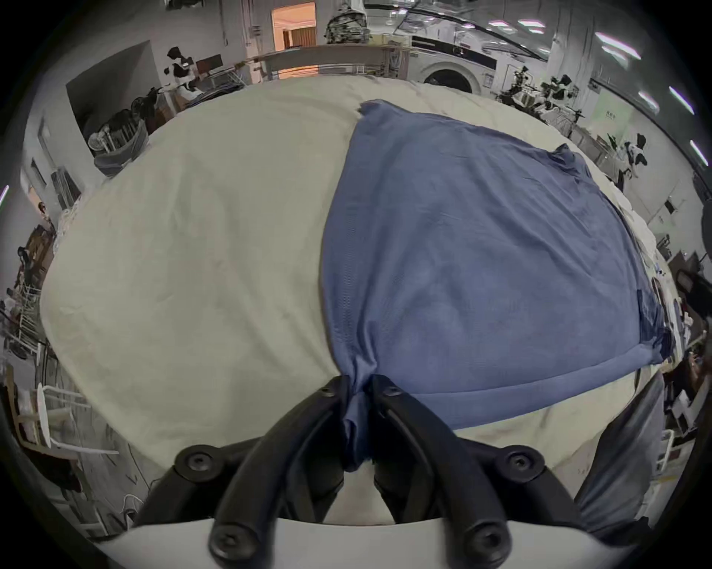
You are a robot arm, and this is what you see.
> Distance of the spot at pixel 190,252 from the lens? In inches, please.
Around 5.7 in.
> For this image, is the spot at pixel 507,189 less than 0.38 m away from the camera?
Yes.
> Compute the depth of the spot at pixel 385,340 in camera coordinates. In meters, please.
Around 0.152 m.
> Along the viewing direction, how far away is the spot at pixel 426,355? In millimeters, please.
Around 153 mm.
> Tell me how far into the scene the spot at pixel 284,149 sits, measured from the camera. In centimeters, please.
Around 20.9 cm.
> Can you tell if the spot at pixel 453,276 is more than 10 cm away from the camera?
Yes.
